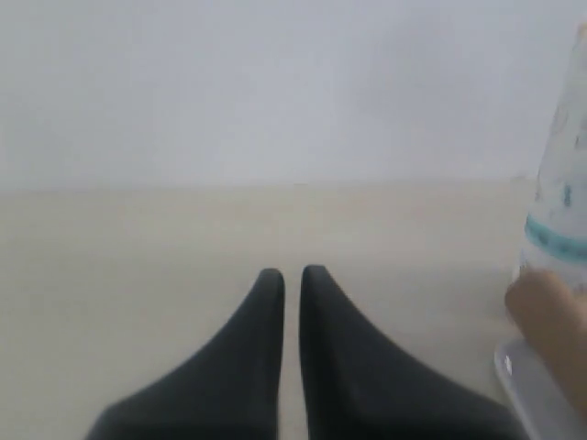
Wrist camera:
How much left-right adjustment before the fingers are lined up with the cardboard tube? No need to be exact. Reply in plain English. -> 19 cm to the right to line up with the cardboard tube.
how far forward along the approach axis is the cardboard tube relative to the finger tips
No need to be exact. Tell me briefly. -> 19 cm.
